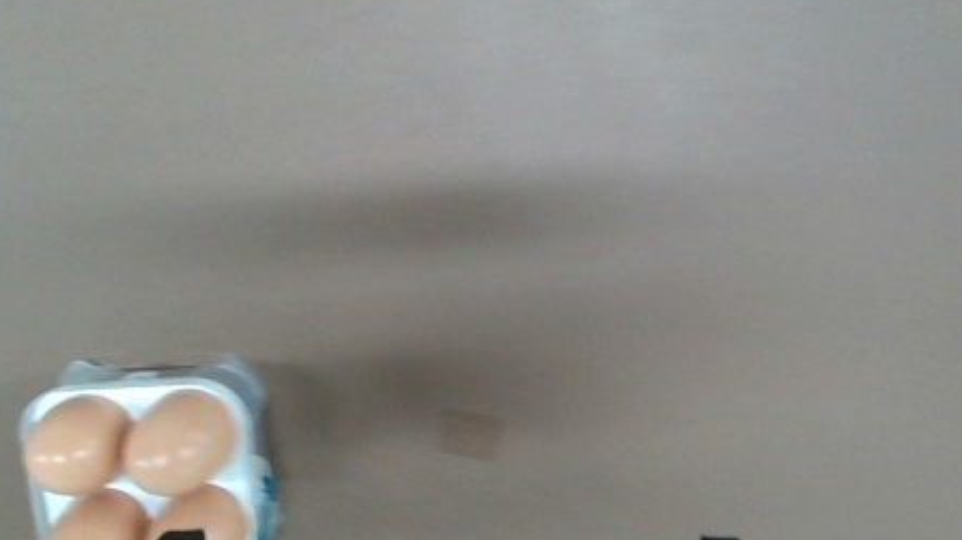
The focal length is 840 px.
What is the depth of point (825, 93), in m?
0.381
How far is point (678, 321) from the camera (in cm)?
39.9
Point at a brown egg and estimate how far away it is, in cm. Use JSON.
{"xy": [181, 442], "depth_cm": 35.5}
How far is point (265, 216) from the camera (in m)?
0.389
